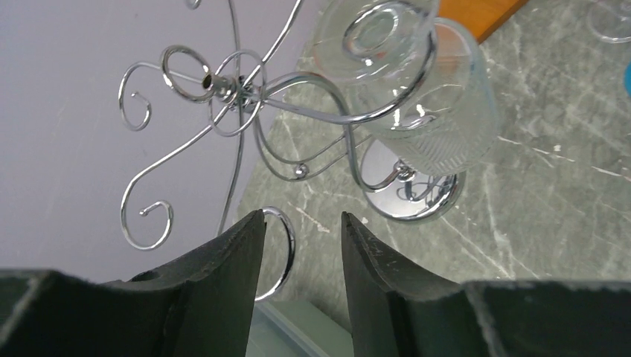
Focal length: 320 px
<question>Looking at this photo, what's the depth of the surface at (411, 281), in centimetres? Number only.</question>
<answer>7.2</answer>
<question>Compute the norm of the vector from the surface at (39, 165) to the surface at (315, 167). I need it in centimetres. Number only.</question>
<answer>38.7</answer>
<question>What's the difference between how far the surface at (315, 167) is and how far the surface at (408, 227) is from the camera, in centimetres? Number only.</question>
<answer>10.4</answer>
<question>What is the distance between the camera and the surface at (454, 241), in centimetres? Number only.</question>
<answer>41.5</answer>
